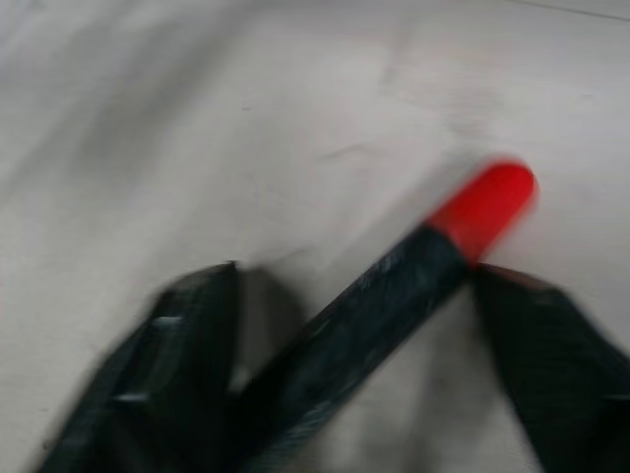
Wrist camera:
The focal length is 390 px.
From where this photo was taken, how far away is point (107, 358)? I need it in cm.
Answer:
Roughly 6.3 centimetres.
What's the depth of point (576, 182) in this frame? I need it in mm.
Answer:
Roughly 105 millimetres.
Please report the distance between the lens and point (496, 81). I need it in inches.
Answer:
Roughly 4.9 inches.
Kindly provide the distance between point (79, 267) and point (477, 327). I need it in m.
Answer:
Roughly 0.112 metres.
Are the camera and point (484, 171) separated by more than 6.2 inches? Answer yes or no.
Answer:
No.
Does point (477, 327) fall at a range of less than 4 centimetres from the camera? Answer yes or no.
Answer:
No.
